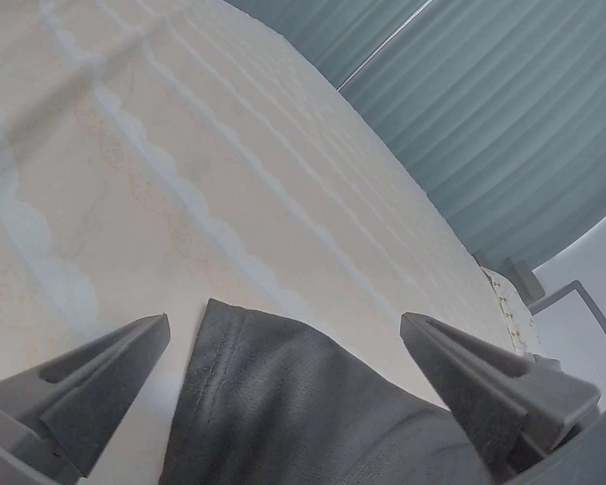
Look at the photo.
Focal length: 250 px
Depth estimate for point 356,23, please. 997 mm
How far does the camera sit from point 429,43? 955 mm
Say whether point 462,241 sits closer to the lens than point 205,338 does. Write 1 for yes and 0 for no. 0
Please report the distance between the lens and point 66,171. 77 mm
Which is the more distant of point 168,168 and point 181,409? Point 168,168
